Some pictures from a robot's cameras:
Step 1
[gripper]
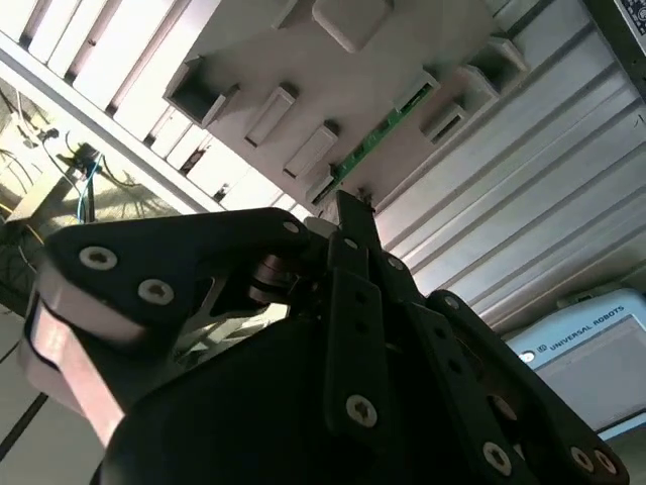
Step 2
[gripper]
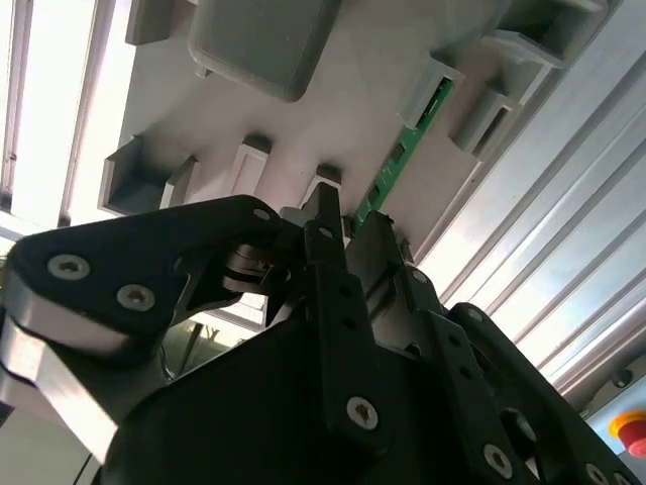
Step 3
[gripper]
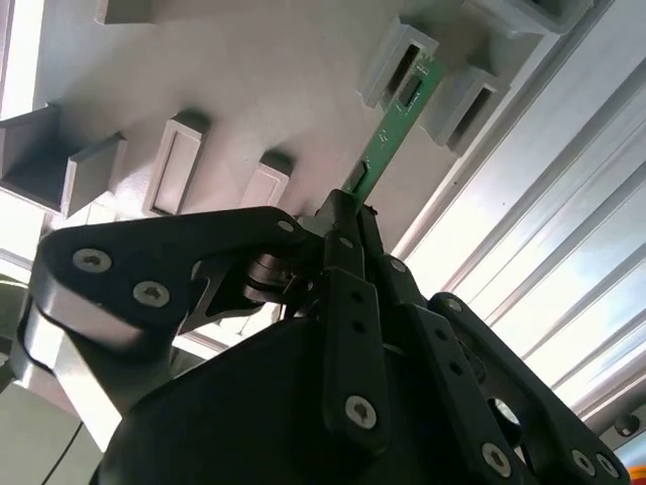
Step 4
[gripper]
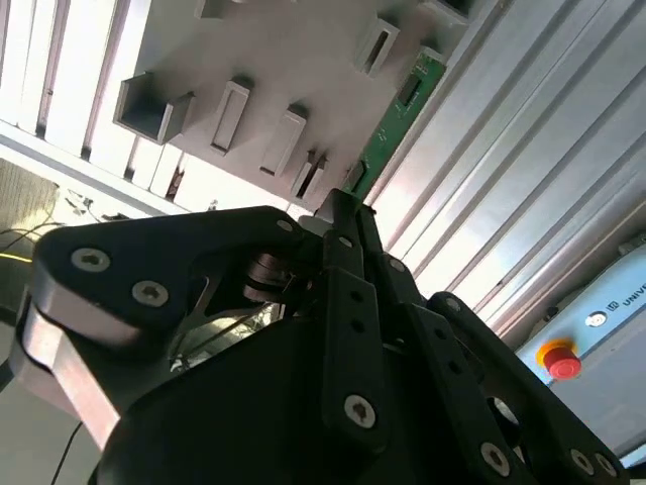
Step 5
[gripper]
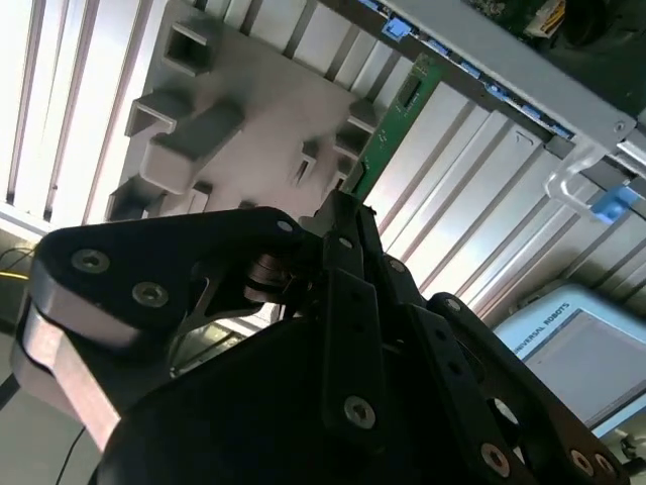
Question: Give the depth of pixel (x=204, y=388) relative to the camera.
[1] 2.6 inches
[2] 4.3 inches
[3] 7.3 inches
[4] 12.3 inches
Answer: [1]

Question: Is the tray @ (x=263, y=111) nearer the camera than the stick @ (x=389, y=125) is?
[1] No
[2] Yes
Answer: [1]

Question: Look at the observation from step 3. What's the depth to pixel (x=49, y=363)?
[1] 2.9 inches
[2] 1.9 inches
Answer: [1]

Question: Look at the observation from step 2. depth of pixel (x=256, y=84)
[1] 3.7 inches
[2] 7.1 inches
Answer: [1]

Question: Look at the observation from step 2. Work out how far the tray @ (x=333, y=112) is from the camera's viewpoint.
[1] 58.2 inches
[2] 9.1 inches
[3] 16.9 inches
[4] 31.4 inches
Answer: [2]

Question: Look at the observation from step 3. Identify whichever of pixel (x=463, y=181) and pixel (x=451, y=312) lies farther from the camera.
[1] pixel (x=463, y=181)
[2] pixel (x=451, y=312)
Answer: [1]

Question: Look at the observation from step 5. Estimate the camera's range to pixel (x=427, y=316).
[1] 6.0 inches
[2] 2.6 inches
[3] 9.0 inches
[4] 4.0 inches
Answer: [4]

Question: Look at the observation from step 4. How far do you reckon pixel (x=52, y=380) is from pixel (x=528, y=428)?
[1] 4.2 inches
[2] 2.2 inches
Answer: [1]

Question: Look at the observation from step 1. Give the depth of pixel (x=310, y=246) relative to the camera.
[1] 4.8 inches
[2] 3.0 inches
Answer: [1]

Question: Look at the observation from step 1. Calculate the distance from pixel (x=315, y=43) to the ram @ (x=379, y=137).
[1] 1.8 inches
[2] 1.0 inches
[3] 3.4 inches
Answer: [3]

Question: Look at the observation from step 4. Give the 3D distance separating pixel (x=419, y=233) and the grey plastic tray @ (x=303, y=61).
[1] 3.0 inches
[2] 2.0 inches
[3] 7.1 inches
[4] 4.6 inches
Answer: [3]

